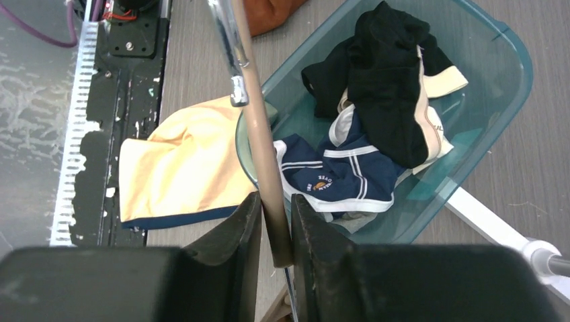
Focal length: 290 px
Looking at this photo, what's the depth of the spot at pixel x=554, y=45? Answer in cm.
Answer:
45.7cm
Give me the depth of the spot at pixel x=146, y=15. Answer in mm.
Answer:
442mm
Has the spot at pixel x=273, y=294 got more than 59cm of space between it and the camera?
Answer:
No
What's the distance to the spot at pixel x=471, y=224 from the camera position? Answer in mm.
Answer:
403mm
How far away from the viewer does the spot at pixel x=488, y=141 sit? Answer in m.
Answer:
0.345m
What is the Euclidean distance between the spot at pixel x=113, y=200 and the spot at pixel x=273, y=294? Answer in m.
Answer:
0.258m
